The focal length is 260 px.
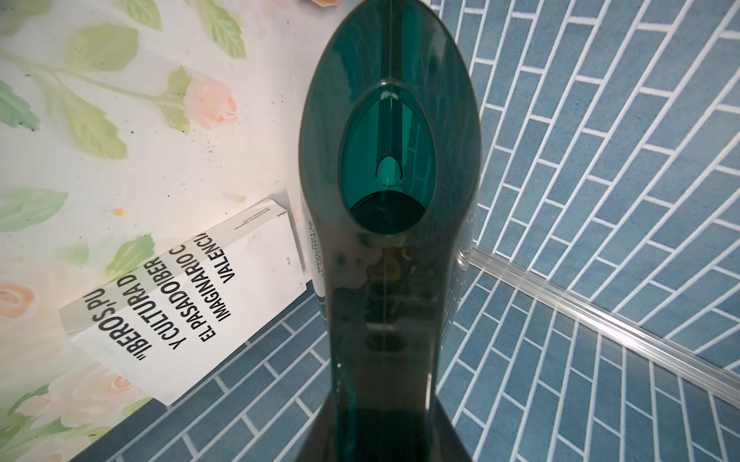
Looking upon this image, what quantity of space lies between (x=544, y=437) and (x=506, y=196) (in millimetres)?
398

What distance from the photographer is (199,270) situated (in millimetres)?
283

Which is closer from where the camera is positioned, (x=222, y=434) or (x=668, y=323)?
(x=222, y=434)

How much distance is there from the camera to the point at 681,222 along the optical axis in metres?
0.41

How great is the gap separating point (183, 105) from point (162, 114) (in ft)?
0.07

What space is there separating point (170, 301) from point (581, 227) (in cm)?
65.5

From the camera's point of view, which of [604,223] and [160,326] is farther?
[604,223]

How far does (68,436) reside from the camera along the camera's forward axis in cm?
28.7

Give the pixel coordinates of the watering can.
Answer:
[385, 320]

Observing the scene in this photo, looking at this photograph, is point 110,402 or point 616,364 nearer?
point 110,402

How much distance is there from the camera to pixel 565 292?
0.57m

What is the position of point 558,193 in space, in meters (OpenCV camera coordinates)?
(0.349, -0.081, 0.491)

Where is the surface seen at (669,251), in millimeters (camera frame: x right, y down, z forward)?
(495, 19, 434)

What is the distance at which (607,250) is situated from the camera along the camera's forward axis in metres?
0.49

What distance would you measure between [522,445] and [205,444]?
1.499ft

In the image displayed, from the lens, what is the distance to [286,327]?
49.9 cm

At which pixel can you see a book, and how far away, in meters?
(200,312), 0.306 meters

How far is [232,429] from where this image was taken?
0.38 m

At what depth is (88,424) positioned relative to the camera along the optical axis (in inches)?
11.79
